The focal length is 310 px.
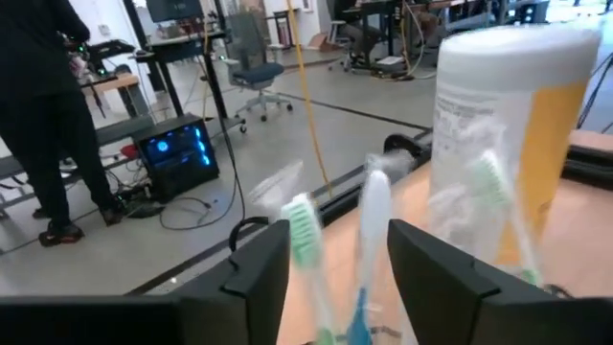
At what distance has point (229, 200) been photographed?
6.812 ft

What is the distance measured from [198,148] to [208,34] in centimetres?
107.1

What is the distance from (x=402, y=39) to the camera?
13.343 ft

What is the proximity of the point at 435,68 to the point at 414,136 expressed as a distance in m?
2.08

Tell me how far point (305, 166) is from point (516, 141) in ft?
6.91

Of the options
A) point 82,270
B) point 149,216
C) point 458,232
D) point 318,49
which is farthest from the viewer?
point 318,49

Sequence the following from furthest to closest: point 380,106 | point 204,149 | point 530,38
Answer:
point 380,106
point 204,149
point 530,38

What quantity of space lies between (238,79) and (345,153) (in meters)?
1.57

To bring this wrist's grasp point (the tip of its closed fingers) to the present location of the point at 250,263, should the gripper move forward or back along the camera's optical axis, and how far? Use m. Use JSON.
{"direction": "back", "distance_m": 0.037}

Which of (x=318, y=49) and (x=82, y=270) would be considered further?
(x=318, y=49)

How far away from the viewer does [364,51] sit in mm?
4207

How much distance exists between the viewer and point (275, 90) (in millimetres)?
4210

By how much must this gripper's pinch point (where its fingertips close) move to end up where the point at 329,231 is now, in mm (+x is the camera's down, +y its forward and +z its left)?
(52, 289, -15)

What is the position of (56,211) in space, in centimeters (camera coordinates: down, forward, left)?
(21.9, 188.5, 154.8)

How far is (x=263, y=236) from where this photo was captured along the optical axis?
0.296ft

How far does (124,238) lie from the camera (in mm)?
1884

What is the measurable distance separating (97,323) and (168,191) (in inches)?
94.19

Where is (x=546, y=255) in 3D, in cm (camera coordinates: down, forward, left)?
(8.2, 31.6, -24.5)

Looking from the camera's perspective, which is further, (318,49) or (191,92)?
(318,49)

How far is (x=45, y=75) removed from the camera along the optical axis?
157.6 centimetres

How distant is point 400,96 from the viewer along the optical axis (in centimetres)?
338.5

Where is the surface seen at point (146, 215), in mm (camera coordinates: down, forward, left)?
(266, 2078, 1097)

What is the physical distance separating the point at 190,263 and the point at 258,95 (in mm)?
2715

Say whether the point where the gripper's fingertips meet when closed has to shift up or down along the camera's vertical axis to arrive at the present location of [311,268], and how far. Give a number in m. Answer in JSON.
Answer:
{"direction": "down", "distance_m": 0.026}

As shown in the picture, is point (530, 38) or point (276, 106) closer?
point (530, 38)

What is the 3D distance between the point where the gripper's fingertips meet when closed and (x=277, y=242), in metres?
0.03

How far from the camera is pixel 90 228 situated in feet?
6.69
